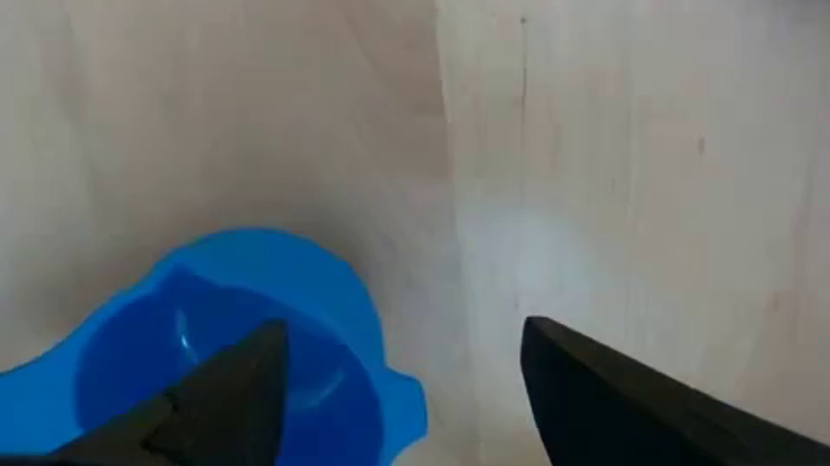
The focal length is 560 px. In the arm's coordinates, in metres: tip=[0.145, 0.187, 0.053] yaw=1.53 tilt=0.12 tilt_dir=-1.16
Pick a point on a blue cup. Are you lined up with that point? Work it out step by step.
Blue cup: at (248, 276)
Going straight down, the gripper lands at: (406, 229)
Error right in the image ≈ -0.039 m
Error up in the image ≈ -0.004 m
Image right, in the arm's axes = (cos(yaw), sin(yaw)) = (cos(1.53), sin(1.53)) = (0.041, 0.999)
Image up, in the arm's axes = (-sin(yaw), cos(yaw)) = (-0.999, 0.041)
Move = error right · image right + error up · image up = -0.039 · (0.041, 0.999) + (-0.004) · (-0.999, 0.041) = (0.002, -0.039) m
Goal = tip + move = (0.145, 0.187) + (0.002, -0.039) = (0.147, 0.148) m
Distance to move = √(0.002² + (-0.039)²) = 0.039 m
Lined up (within 0.02 m)? 0.039 ≥ 0.02, so no
